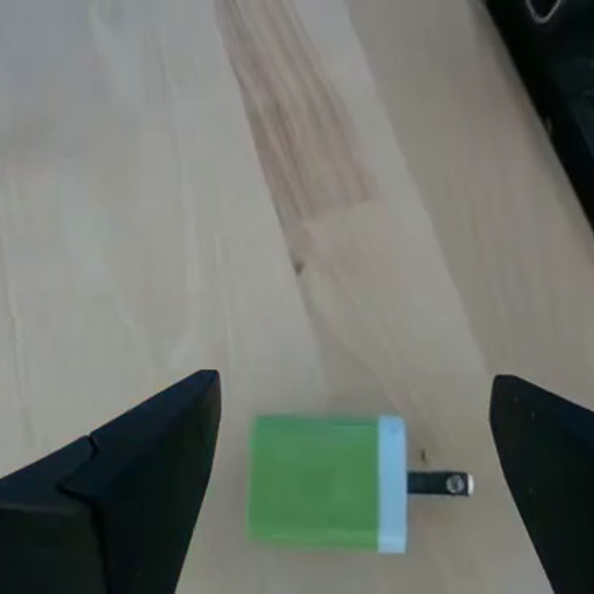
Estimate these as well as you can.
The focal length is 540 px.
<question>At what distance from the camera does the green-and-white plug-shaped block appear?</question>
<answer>The green-and-white plug-shaped block has a depth from the camera of 14.0cm.</answer>
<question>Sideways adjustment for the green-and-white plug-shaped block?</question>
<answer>The TCP must translate sideways to align with the green-and-white plug-shaped block, by 0.4cm to the left.</answer>
